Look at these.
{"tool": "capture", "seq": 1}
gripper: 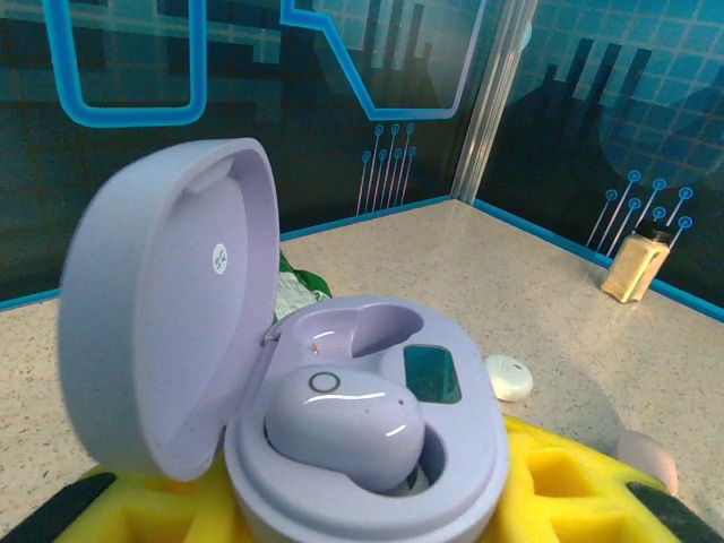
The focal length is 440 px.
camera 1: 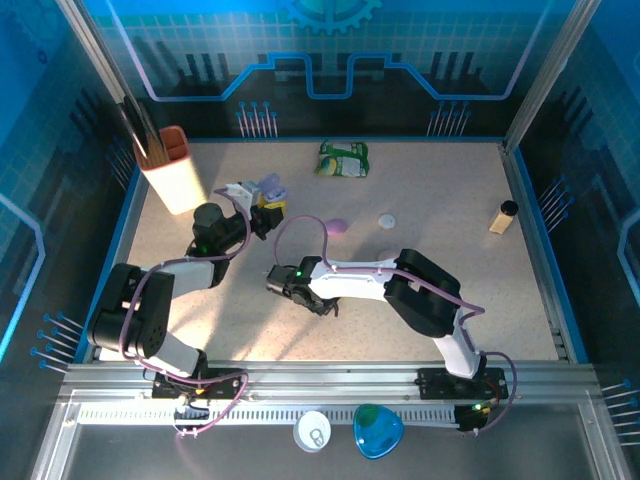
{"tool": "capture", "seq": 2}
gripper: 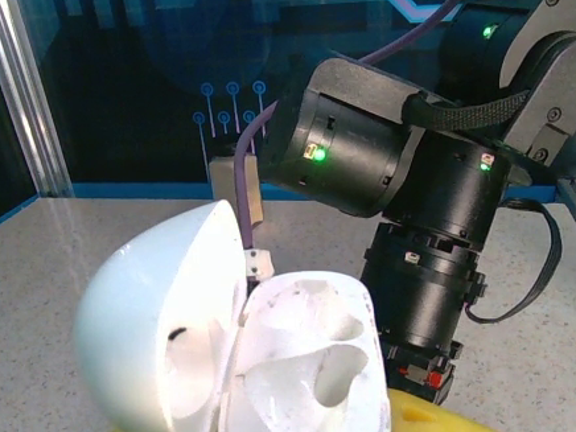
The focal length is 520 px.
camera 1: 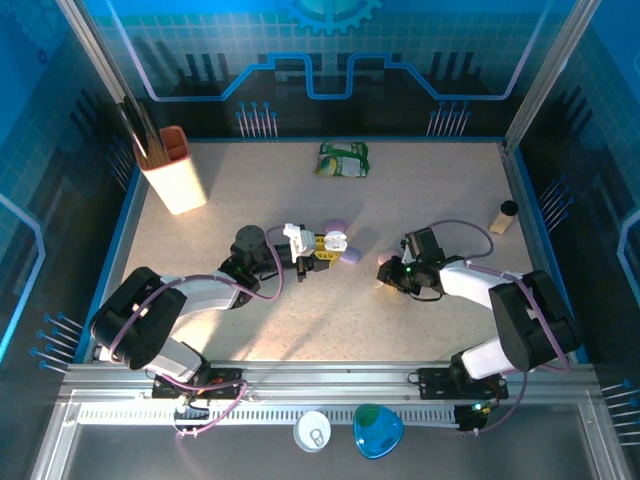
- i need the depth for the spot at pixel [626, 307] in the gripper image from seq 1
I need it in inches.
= 22.6
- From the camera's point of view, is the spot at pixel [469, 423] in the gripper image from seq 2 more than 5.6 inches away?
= no
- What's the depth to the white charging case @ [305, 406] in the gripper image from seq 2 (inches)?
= 2.3
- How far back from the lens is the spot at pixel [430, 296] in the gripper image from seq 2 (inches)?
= 9.8
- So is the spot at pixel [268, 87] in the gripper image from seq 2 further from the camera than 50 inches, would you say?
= no
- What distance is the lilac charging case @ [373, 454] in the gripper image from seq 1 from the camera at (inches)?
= 2.0
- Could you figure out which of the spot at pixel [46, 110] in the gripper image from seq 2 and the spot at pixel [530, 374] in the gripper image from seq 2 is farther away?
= spot at pixel [46, 110] in the gripper image from seq 2
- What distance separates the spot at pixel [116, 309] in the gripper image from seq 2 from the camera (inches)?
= 2.1
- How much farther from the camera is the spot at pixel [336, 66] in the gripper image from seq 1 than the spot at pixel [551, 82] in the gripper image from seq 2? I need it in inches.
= 13.4
